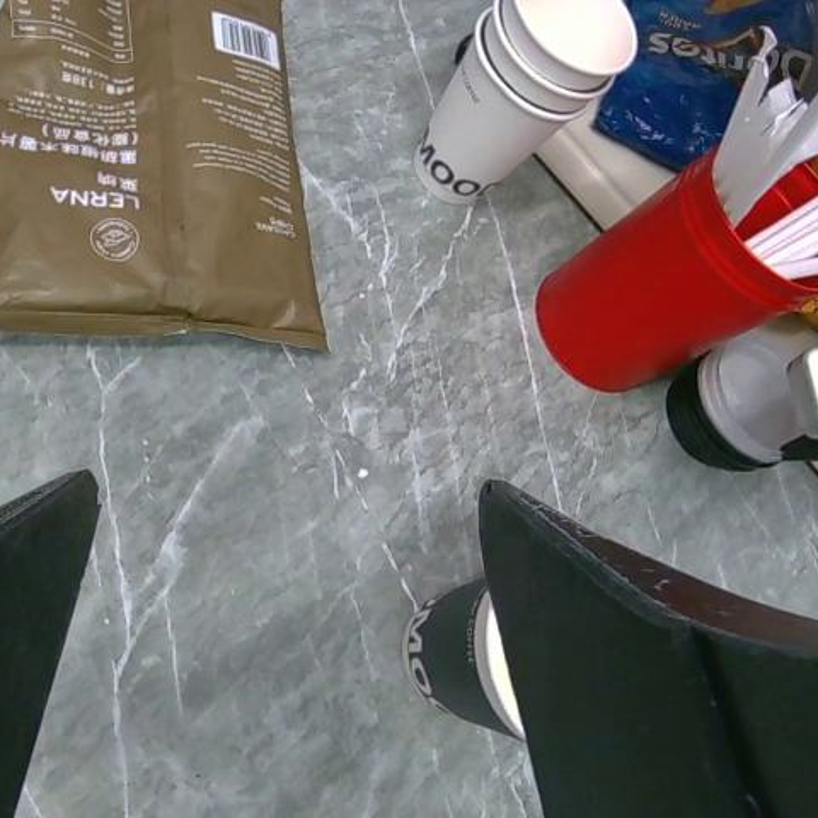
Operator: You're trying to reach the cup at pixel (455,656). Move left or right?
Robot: Going by the photo, right.
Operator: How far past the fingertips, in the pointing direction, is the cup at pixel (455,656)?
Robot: Roughly 0.03 meters ahead of the tips.
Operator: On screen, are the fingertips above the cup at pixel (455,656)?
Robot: Yes.
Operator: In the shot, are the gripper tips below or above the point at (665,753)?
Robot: The gripper tips appear above the point at (665,753) in the shot.
